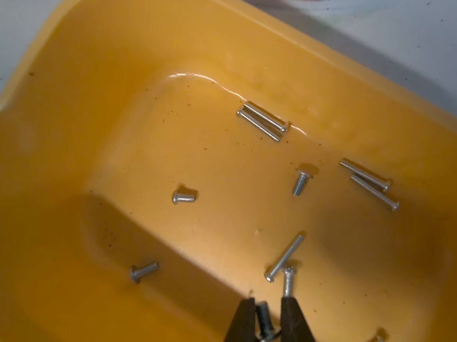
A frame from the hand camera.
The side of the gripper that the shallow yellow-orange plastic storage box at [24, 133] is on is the left.
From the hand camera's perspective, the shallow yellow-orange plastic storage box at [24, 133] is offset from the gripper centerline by 2.0 inches up.
